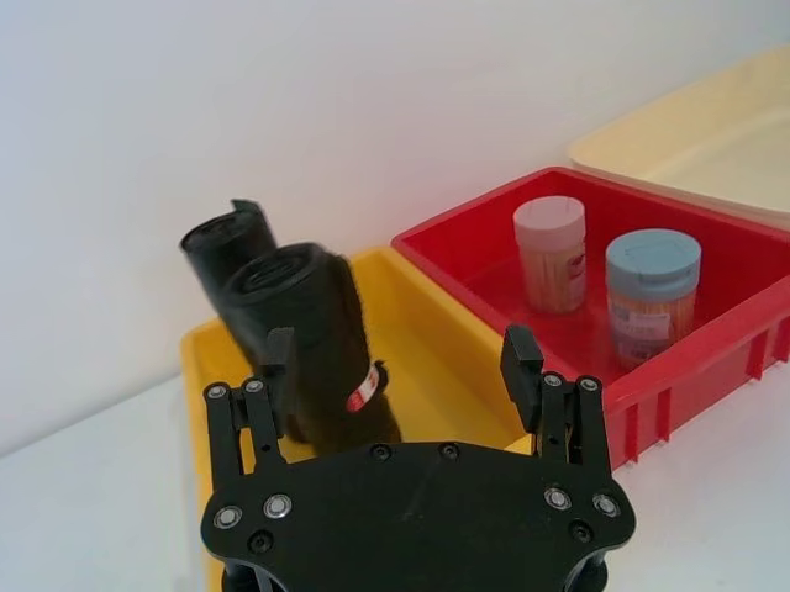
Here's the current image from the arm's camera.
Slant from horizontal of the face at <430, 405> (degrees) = 0
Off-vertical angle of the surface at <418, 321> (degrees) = 2
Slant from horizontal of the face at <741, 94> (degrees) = 85
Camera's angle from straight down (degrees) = 58
